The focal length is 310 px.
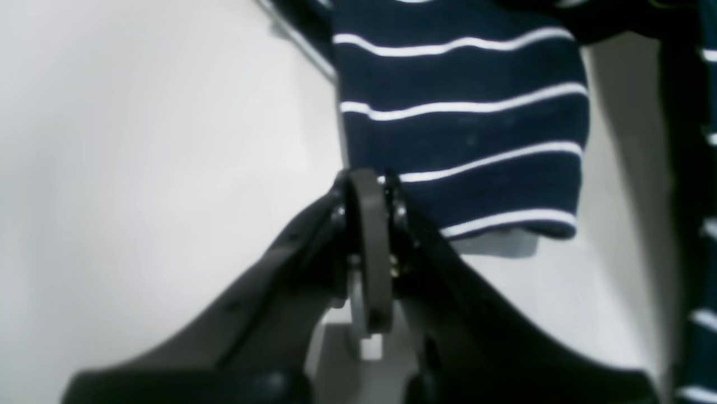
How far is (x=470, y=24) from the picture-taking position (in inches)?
6.07

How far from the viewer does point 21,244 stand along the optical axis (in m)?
0.143

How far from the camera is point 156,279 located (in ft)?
0.457

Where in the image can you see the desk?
(140,141)

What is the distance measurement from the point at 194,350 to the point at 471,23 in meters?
0.177

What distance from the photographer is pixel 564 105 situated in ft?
0.486

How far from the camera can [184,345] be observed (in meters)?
0.053

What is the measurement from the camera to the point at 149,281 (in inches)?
5.47

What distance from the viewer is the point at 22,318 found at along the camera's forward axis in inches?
5.38

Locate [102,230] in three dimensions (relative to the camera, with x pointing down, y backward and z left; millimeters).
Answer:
(12, -144, 125)

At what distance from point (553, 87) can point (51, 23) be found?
274 mm

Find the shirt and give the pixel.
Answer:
[464, 128]

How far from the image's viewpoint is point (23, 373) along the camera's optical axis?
0.432 feet

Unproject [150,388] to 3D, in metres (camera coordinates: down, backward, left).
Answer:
(0.024, -0.040, 0.028)
